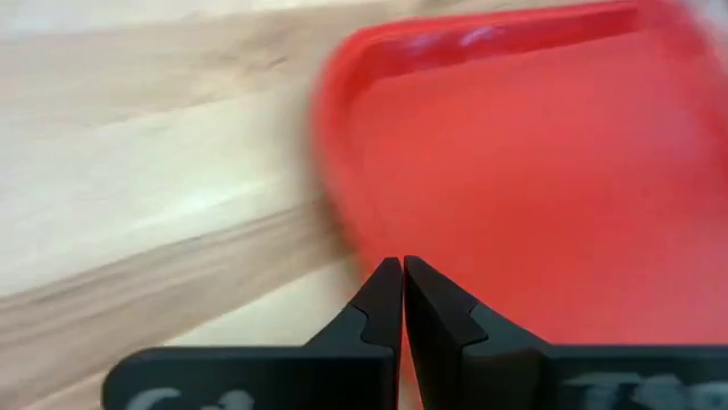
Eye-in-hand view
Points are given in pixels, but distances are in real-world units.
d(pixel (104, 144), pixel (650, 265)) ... 34 centimetres.
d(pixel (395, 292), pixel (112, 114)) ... 15 centimetres.
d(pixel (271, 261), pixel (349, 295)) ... 4 centimetres.
